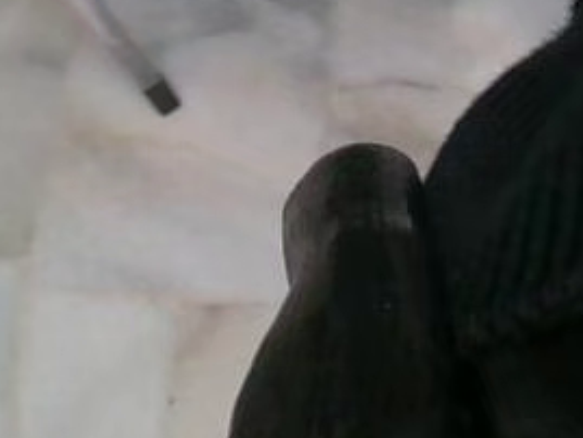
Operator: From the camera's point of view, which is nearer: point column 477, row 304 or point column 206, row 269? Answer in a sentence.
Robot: Point column 477, row 304 and point column 206, row 269 differ in depth, and the closer of them is point column 477, row 304.
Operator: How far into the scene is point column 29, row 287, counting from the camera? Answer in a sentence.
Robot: Point column 29, row 287 has a depth from the camera of 0.823 m.
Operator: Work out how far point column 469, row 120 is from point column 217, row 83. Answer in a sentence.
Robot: The vector from point column 469, row 120 to point column 217, row 83 has a length of 0.751 m.
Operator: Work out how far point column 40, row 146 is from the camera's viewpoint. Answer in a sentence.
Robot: The range from the camera to point column 40, row 146 is 0.850 m.
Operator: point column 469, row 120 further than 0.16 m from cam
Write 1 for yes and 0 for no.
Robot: 0
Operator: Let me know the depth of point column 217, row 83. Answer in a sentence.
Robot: The distance from the camera to point column 217, row 83 is 0.825 m.
